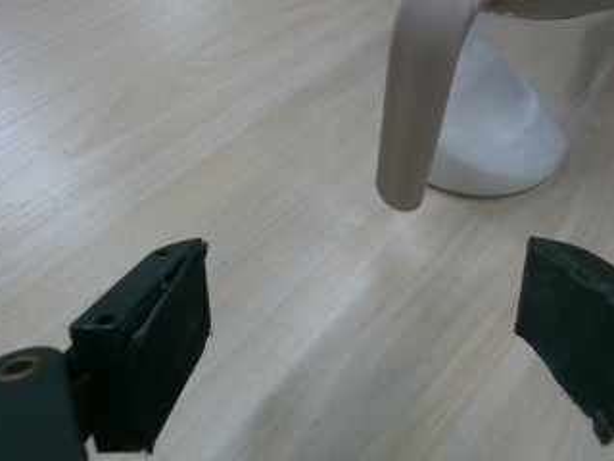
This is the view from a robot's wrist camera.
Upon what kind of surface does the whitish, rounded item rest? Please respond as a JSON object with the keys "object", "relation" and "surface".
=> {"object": "whitish rounded item", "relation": "on", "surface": "light wood-grain surface"}
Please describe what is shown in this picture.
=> Two dark gripper jaws stand apart above a pale wood-grain surface, with a beige curved piece and a whitish rounded item towards the upper right.
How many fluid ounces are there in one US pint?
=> 16 US fluid ounces
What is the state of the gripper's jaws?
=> Open and empty
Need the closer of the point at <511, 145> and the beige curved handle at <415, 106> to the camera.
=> the beige curved handle
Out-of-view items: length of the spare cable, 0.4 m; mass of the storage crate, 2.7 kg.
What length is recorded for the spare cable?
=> The recorded length of the spare cable is 0.4 m.
